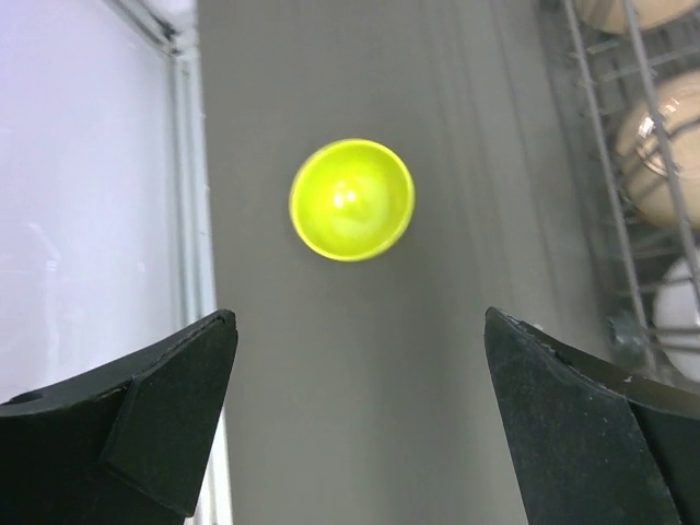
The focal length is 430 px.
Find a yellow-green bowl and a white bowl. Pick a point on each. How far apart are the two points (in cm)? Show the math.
Yellow-green bowl: at (353, 194), depth ~ 41.4 cm
White bowl: at (674, 303), depth ~ 27.9 cm
Gap across the image ~ 23.2 cm
Depth gap = 41.4 - 27.9 = 13.5 cm
Total distance = sqrt(gap across the image**2 + depth gap**2) = sqrt(23.2**2 + 13.5**2) = 26.8 cm
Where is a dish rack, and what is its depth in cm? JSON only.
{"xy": [602, 73], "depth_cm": 39.5}
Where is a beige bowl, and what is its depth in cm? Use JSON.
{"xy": [604, 21], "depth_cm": 34.8}
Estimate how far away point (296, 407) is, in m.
0.419
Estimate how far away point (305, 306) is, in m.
0.434
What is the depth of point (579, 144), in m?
0.392
